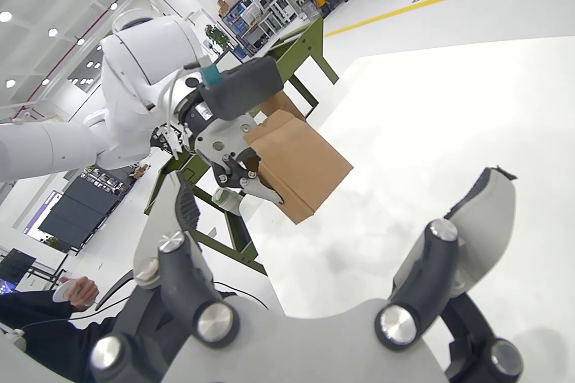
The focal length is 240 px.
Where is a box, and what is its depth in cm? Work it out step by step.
Position in the image: (301, 165)
Edges: (255, 127), (326, 198)
Apparent size = √((326 − 255)² + (198 − 127)²) = 100 px
Physical size ≈ 11.4 cm
Depth = focal length × physical size ÷ apparent size = 240 × 11.4 ÷ 100 = 27.4 cm
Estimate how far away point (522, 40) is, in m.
0.372
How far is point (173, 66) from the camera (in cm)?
28.5
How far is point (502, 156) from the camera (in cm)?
29.7
